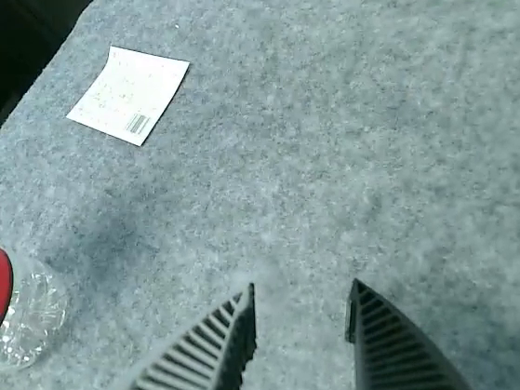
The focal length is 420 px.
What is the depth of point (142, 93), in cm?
28.3
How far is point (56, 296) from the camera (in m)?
0.239
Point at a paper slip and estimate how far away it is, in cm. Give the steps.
Position in the image: (125, 102)
Edges: (103, 132), (151, 56)
Apparent size = √((151 - 103)² + (132 - 56)²) = 90 px
Physical size ≈ 6.2 cm
Depth = focal length × physical size / apparent size = 420 × 6.2 / 90 = 28.9 cm
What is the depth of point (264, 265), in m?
0.202
